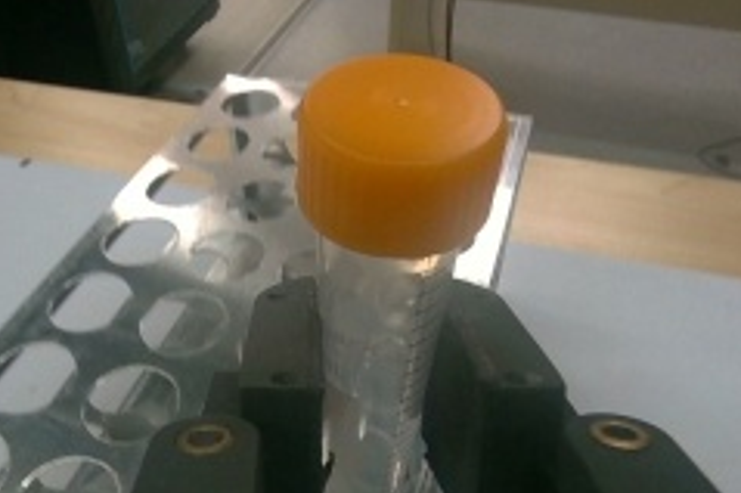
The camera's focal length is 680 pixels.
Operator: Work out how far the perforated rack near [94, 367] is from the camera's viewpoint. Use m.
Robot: 0.144 metres
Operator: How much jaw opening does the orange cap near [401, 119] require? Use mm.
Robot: 19 millimetres
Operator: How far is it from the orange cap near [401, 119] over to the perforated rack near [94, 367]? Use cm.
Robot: 10.3 centimetres
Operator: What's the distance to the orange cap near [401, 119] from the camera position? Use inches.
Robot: 2.4 inches
